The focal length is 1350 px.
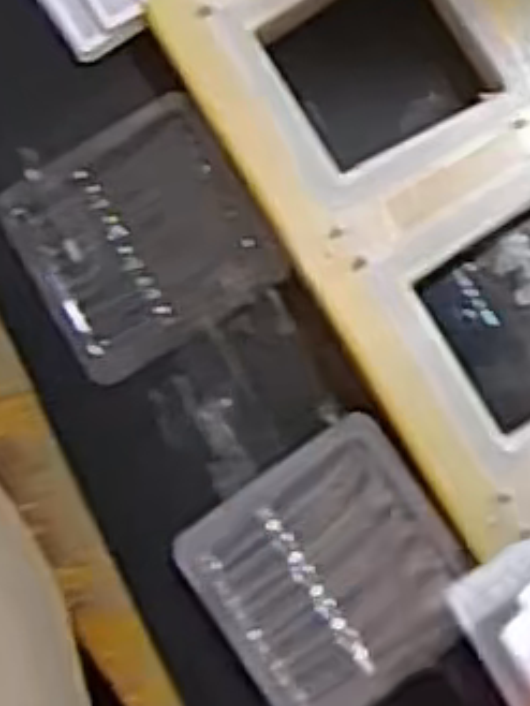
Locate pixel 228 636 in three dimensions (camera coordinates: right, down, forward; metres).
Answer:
(-0.015, 0.123, 0.609)

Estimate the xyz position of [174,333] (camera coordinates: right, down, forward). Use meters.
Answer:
(-0.041, -0.009, 0.621)

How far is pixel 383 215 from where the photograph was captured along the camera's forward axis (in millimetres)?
590

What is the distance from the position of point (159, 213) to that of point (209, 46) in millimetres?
81

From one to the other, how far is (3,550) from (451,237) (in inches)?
9.01

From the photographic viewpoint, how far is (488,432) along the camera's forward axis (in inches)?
23.02

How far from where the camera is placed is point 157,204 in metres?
0.628

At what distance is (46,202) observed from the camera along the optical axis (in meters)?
0.632

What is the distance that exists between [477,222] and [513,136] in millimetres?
43

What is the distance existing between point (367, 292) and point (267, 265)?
56 millimetres

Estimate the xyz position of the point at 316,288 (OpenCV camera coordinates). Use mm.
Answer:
(23, -29, 597)

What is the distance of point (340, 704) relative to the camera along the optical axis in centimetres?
59.2

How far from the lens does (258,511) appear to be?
0.604 m

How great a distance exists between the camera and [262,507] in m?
0.603

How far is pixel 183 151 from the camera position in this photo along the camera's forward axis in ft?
2.047

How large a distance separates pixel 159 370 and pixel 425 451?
0.419 ft

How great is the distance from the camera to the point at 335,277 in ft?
1.948

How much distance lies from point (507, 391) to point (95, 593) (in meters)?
0.209
